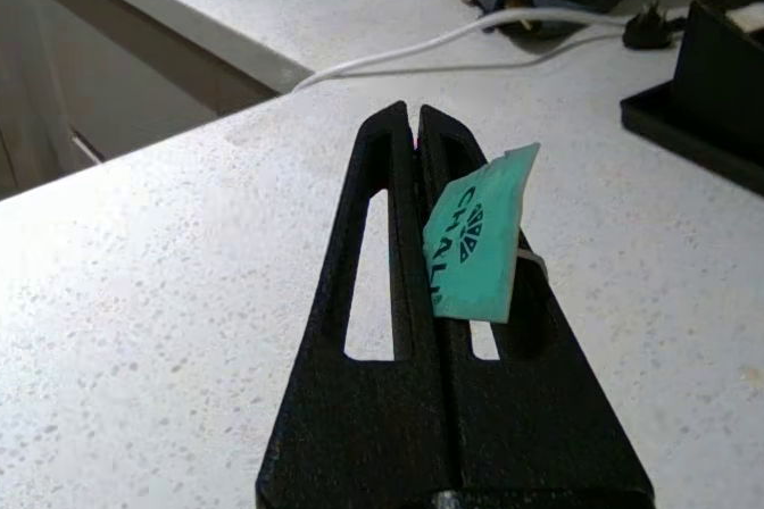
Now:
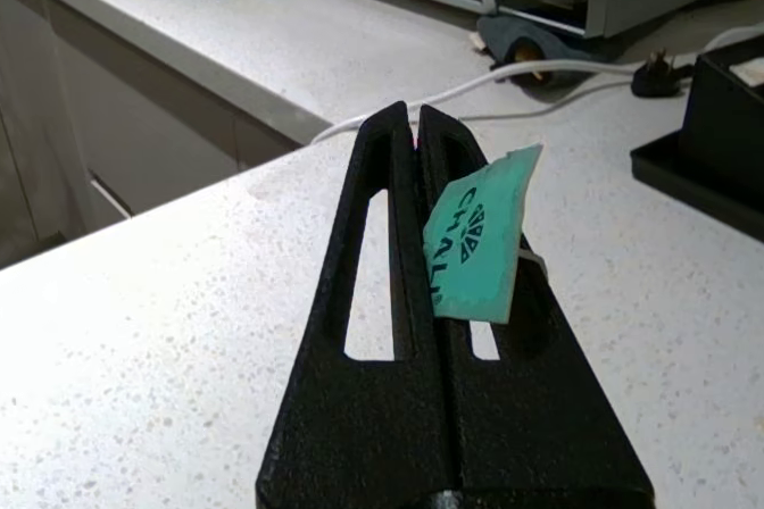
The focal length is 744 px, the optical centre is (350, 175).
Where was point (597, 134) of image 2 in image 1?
[586, 85]
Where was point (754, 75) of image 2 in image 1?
[749, 21]
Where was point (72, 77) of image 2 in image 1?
[52, 31]
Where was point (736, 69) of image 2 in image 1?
[731, 15]
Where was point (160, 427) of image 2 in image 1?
[126, 372]
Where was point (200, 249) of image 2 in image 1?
[173, 194]
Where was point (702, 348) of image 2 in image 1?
[688, 297]
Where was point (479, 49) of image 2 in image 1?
[467, 0]
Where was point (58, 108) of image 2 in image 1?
[39, 64]
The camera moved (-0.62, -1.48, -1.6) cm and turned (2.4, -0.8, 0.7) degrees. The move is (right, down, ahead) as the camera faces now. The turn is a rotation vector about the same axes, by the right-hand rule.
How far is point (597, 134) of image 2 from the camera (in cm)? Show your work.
In image 1: (586, 85)
Lens distortion: small
Corrected for the turn = (586, 85) rotated by (-2.4, 0.8, -0.7) degrees = (596, 113)
Parallax in y = 113 - 134 = -21 px
Pixels from centre = 113 - 175 = -62 px
Depth = (focal length · move down - pixels from centre · move ahead) / parallax = (744 · (-1.48) - (-62) · (-1.6)) / (-21) = (-1101.12 - 99.2) / (-21) = -1200.32 / (-21) = 57.2 cm
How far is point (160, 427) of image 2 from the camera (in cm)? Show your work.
In image 1: (126, 372)
Lens distortion: small
Corrected for the turn = (126, 372) rotated by (-2.4, 0.8, -0.7) degrees = (137, 408)
Parallax in x = 137 - 160 = -23 px
Pixels from centre = 137 - 350 = -213 px
Depth = (focal length · move right - pixels from centre · move ahead) / parallax = (744 · (-0.62) - (-213) · (-1.6)) / (-23) = (-461.28 - 340.8) / (-23) = -802.08 / (-23) = 34.9 cm
